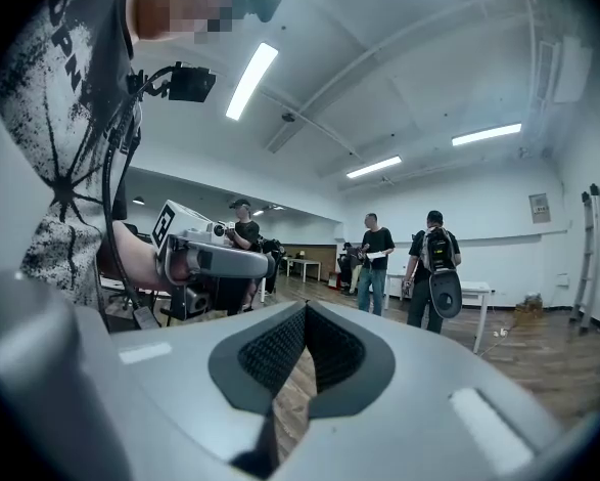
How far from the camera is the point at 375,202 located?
160.27 inches

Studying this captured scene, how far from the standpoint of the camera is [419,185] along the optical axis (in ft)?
10.114

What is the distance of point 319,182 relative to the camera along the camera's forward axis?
14.098ft

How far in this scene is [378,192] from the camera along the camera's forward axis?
13.096ft

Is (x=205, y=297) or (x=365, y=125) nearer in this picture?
(x=205, y=297)

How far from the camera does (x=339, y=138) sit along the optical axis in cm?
269.5

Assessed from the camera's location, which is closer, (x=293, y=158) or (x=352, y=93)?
(x=352, y=93)

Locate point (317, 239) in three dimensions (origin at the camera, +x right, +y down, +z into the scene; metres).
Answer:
(0.619, -0.016, 5.492)

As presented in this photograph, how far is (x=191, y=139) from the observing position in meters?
2.474

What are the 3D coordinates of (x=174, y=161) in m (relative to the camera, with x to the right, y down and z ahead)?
(-2.537, -1.512, 2.391)

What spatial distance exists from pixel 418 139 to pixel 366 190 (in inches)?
85.21

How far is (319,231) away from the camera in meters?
5.457

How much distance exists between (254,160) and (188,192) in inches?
100.56

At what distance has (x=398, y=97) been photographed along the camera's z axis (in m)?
1.571

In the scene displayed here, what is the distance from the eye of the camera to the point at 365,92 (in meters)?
1.675

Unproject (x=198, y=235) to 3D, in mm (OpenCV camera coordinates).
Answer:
(-148, -5, 207)

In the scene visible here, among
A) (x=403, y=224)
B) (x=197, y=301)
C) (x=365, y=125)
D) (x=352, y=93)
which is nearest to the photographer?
(x=197, y=301)

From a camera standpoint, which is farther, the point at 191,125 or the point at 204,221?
the point at 191,125

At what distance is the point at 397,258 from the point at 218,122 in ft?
17.380

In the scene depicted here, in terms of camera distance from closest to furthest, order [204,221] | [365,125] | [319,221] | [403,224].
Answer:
[204,221]
[365,125]
[403,224]
[319,221]

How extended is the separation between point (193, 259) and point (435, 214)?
7.023 feet

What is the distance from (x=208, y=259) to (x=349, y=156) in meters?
3.955

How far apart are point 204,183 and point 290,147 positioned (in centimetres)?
212.2
